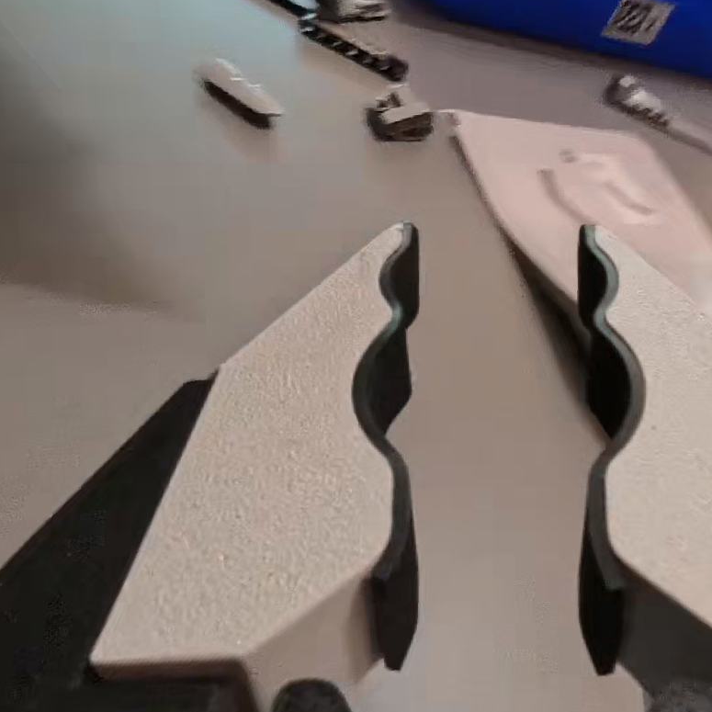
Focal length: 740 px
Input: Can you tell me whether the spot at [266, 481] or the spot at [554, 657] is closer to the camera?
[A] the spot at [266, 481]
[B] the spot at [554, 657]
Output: A
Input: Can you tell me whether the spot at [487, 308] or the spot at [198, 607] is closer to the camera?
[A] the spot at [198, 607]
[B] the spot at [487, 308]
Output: A
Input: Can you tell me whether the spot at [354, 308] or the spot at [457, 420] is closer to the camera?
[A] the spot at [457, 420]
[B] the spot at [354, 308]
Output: B
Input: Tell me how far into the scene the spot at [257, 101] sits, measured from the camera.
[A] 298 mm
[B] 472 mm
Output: A
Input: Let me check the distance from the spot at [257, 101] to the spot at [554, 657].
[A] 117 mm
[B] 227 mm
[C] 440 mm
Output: B
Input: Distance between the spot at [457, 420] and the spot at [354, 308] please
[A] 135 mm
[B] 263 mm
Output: A
